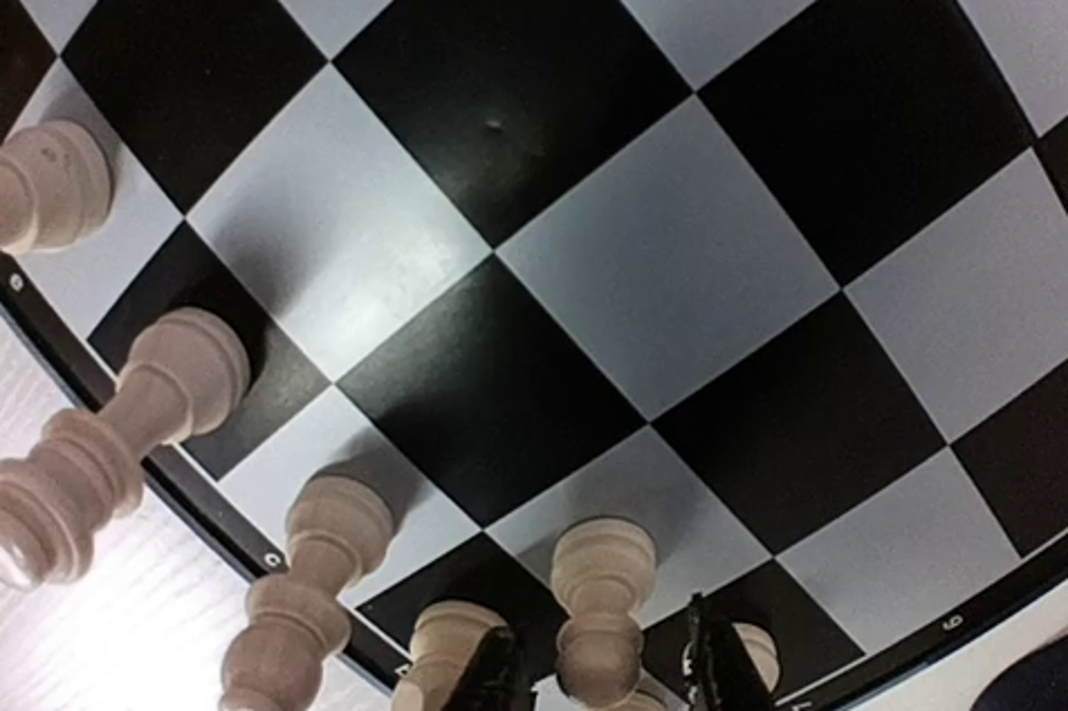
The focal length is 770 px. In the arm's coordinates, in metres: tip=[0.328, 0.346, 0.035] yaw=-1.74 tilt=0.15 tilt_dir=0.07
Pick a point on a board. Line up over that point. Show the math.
Board: at (777, 146)
Going straight down, the gripper lands at: (605, 657)
Offset right in the image: about 0.022 m
Offset up in the image: about 0.064 m
Image right, in the arm's axes = (cos(yaw), sin(yaw)) = (cos(-1.74), sin(-1.74)) = (-0.168, -0.986)
Image up, in the arm's axes = (-sin(yaw), cos(yaw)) = (0.986, -0.168)
Move = offset right * image right + offset up * image up = 0.022 * (-0.168, -0.986) + 0.064 * (0.986, -0.168) = (0.059, -0.032) m
New position = tip + move = (0.328, 0.346) + (0.059, -0.032) = (0.387, 0.314) m
Length of the move = sqrt(0.059^2 + (-0.032)^2) = 0.067 m
Lined up to begin with (within 0.02 m)? 0.067 >= 0.02, so no
